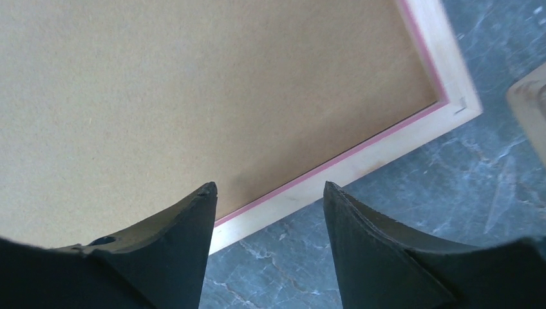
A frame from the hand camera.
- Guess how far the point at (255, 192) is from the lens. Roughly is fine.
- 7in.
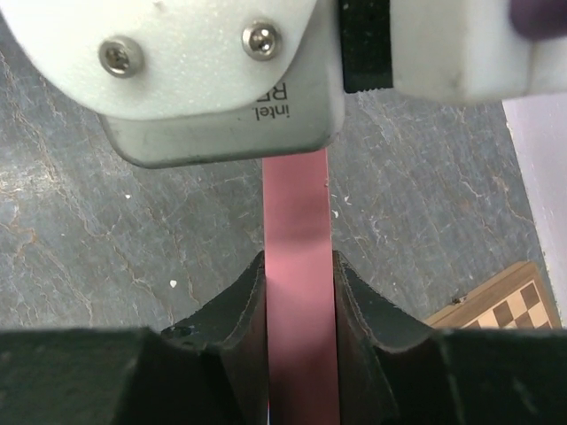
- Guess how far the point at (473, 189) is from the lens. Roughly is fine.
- 22in.
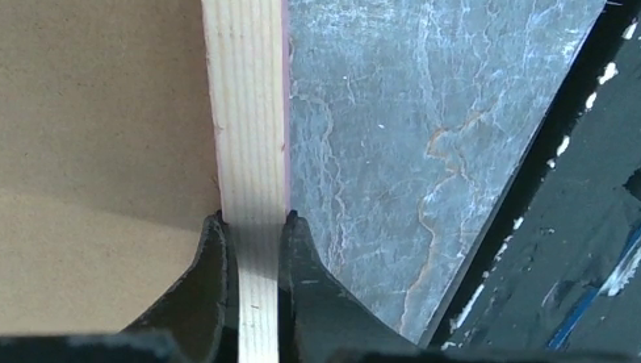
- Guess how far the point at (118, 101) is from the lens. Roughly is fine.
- 7in.
